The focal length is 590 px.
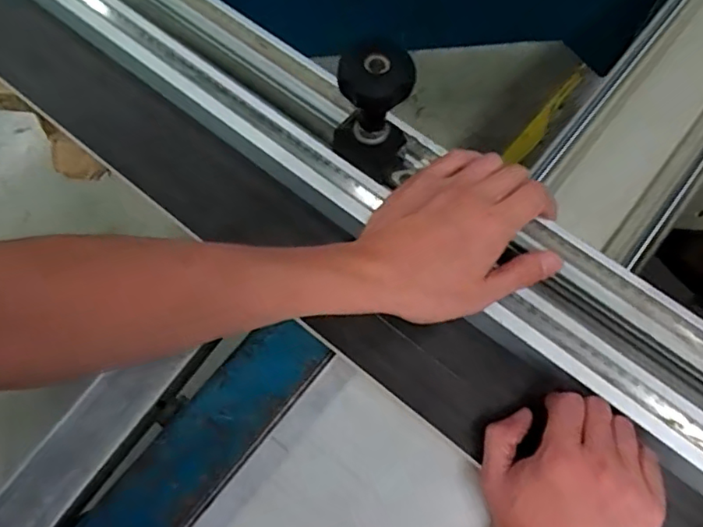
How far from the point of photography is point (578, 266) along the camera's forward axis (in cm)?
41.1

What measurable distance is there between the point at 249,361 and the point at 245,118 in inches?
7.91

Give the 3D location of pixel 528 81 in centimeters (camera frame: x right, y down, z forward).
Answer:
(51.4, -53.0, 170.5)

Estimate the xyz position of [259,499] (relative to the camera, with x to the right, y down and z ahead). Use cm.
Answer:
(-6.8, 17.4, 43.2)

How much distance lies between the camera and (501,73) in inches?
66.06

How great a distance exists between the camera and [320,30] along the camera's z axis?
51.23 inches

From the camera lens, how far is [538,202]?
0.40 meters

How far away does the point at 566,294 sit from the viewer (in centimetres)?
41.0

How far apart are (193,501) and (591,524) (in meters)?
0.28

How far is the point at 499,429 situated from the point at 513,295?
0.306 ft

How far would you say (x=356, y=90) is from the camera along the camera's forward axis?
0.37 meters

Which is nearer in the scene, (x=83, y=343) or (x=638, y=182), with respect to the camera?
(x=83, y=343)

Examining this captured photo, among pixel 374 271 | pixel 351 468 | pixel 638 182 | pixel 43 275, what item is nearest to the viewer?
pixel 43 275

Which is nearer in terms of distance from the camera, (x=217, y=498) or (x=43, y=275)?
(x=43, y=275)

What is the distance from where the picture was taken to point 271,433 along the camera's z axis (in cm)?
44.9

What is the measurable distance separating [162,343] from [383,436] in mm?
181

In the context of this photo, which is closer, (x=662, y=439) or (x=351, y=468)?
(x=662, y=439)

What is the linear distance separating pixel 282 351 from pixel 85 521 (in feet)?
0.62

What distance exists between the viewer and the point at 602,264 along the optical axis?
1.363 ft

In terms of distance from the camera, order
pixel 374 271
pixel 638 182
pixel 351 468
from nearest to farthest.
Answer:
pixel 374 271 < pixel 351 468 < pixel 638 182

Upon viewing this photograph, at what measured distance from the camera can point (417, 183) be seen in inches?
16.51

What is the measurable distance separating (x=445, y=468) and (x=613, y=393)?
129mm

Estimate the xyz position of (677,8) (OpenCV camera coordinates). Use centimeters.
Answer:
(41.2, -32.2, 74.0)
